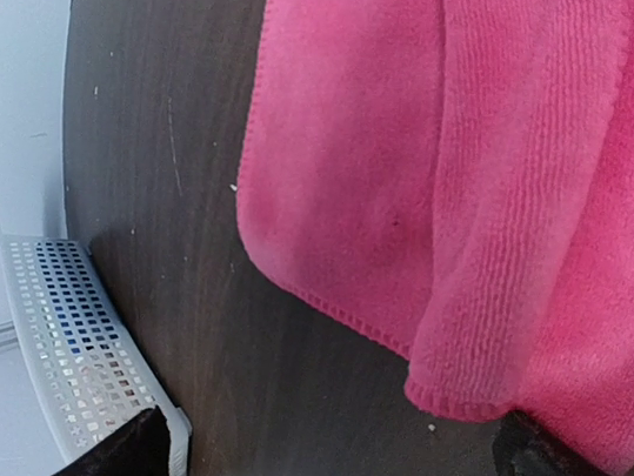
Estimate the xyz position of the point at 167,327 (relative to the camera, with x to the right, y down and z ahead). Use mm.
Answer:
(-109, 65, 270)

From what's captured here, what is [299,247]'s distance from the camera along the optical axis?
0.145 m

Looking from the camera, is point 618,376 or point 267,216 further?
point 267,216

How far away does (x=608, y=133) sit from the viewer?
0.211 ft

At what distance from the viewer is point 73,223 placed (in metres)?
0.468

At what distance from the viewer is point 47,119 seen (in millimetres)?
421

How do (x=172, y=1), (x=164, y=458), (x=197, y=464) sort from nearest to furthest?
(x=164, y=458), (x=172, y=1), (x=197, y=464)

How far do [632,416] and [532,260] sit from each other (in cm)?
4.7

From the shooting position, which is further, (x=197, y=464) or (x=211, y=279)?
(x=197, y=464)

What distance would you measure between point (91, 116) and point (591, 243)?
394mm

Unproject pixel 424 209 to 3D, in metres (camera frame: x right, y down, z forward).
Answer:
(0.029, -0.008, 0.105)

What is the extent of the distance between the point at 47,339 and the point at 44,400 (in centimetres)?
6.8

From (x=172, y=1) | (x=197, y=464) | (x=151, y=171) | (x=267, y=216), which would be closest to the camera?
(x=267, y=216)

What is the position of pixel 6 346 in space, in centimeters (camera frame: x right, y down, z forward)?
(-50.2, 17.5, 48.9)

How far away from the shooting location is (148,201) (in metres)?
0.248

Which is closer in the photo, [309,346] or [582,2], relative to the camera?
[582,2]

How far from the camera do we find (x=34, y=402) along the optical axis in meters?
0.442

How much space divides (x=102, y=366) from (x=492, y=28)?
1.112 feet

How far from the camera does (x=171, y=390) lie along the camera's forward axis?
303 millimetres

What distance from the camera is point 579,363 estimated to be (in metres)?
0.076

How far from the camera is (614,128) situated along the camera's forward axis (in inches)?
2.49

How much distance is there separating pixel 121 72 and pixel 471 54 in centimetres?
26.1

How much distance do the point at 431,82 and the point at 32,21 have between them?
497mm
